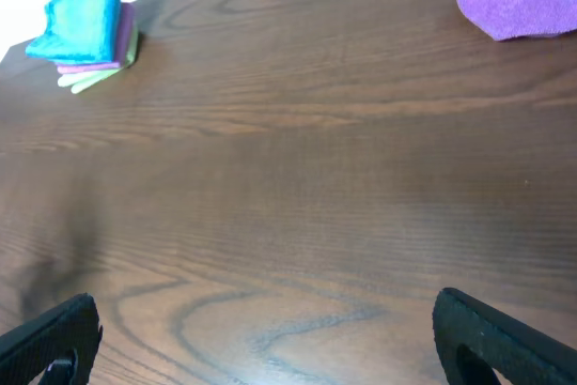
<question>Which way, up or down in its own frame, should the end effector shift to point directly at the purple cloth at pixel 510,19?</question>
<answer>up</answer>
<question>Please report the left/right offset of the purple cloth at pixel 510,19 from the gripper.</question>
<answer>21.8 centimetres right</answer>
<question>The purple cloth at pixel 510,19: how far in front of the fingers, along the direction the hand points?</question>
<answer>26.5 centimetres</answer>
